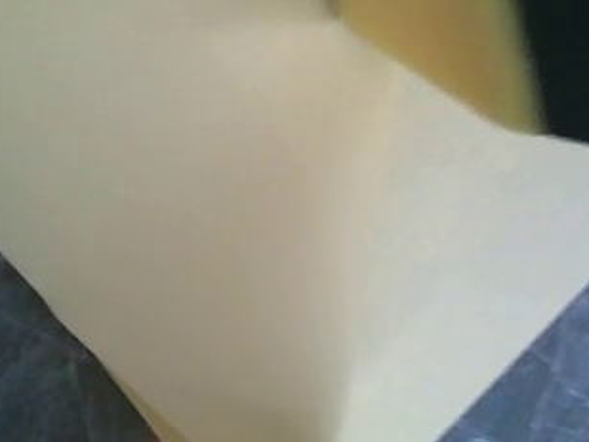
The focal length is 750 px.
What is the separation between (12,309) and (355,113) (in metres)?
0.051

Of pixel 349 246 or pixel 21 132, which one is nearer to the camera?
pixel 21 132

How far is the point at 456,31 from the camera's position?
76mm

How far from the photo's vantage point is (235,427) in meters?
0.104

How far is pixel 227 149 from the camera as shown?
0.323ft

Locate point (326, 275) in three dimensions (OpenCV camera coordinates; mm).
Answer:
(5, 8, 109)

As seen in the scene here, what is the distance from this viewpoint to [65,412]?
9.3 centimetres

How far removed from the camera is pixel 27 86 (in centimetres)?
8.6

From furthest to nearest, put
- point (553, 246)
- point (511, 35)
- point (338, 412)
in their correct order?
1. point (553, 246)
2. point (338, 412)
3. point (511, 35)

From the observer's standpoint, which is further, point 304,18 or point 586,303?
point 586,303

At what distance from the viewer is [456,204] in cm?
12.0

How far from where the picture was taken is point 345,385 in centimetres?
11.3

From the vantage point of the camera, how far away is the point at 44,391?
9.1 cm

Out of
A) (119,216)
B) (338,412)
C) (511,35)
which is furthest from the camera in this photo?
(338,412)

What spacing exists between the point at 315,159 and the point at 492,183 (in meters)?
0.035

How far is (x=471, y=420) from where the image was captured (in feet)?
0.421

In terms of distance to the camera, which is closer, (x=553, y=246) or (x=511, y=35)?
(x=511, y=35)

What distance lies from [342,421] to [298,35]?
0.187 ft

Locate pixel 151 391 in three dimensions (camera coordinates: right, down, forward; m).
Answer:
(-0.018, 0.022, 0.098)

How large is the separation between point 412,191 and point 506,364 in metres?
0.040

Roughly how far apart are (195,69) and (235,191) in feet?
0.053

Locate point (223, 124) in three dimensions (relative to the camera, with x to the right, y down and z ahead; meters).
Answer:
(-0.009, -0.012, 0.098)
